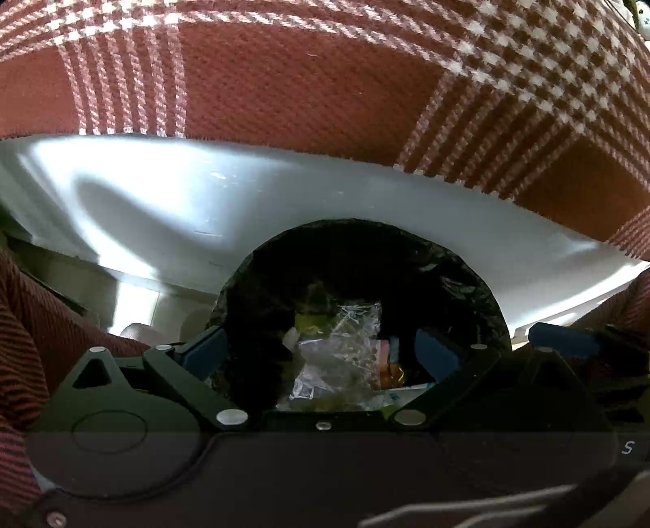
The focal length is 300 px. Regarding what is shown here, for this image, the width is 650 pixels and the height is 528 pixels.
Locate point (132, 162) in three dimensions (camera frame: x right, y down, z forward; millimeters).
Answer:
(-190, -94, 248)

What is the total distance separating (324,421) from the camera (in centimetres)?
6.2

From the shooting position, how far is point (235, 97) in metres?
0.13

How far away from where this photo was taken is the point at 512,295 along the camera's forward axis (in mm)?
392

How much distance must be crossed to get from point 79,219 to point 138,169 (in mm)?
237

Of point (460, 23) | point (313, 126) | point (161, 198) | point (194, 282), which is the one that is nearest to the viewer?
point (460, 23)

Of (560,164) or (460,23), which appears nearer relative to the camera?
(460,23)

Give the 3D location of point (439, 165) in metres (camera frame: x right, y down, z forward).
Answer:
(0.066, -0.051, 0.158)

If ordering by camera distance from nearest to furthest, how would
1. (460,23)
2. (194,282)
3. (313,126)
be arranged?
(460,23)
(313,126)
(194,282)

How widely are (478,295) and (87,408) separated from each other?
0.31 m

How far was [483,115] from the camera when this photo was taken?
121mm

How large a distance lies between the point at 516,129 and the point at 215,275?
1.556 ft

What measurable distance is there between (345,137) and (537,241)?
255 millimetres

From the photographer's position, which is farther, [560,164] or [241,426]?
[560,164]

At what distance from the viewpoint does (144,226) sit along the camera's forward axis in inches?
14.37

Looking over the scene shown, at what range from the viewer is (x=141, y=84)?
0.12 m

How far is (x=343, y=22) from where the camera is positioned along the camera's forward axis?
92 mm

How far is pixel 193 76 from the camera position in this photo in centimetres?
11.5

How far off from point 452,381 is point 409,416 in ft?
0.07

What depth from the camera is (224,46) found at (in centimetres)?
10.1

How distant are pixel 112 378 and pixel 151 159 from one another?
9.57 inches

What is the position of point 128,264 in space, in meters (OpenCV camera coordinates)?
(-0.390, 0.016, 0.516)

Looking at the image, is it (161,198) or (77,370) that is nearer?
(77,370)
